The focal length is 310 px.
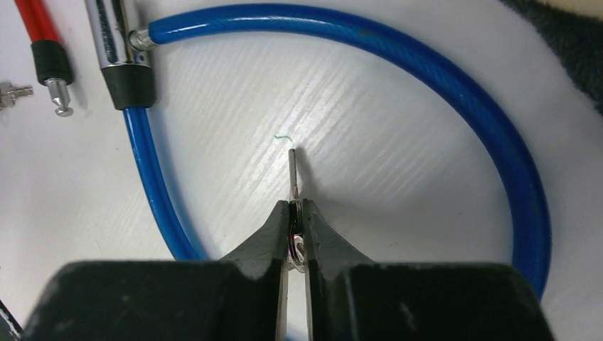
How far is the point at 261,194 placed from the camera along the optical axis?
0.541ft

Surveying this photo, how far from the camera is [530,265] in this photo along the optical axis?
4.63 inches

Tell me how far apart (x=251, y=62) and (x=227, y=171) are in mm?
60

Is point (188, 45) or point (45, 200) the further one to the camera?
point (45, 200)

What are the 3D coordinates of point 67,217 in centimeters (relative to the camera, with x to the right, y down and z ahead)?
(-17.8, 3.5, 23.2)

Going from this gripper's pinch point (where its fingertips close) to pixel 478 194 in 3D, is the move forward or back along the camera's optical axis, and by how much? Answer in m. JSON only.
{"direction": "back", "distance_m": 0.024}

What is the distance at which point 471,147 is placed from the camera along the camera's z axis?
12.4cm

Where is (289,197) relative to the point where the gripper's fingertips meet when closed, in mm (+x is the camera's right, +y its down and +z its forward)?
(-4, -3, 9)

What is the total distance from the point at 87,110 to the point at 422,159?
213 millimetres

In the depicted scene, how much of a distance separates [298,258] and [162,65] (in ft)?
0.437

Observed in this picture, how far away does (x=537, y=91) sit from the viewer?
4.45 inches

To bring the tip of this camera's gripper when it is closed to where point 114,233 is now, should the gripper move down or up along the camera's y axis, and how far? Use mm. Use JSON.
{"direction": "down", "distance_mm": 27}

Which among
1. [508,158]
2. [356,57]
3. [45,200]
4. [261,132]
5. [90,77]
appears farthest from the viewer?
[45,200]

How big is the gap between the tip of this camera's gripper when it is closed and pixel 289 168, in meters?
0.019

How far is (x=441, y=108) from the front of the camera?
0.126m

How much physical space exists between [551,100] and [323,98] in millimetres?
88

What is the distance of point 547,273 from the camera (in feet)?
0.384

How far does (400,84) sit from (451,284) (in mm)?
113

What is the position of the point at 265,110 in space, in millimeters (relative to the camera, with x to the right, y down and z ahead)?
(-17, -31, 157)

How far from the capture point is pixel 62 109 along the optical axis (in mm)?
194

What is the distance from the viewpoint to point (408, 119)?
0.132 meters

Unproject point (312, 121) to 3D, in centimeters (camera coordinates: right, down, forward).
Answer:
(0.6, -2.4, 14.8)

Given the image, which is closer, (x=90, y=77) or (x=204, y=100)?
(x=204, y=100)

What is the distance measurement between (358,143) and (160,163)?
12.2 cm

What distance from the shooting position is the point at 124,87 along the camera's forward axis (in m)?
0.163

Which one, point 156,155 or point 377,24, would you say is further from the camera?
point 156,155

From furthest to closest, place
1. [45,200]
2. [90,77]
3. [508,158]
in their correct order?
1. [45,200]
2. [90,77]
3. [508,158]
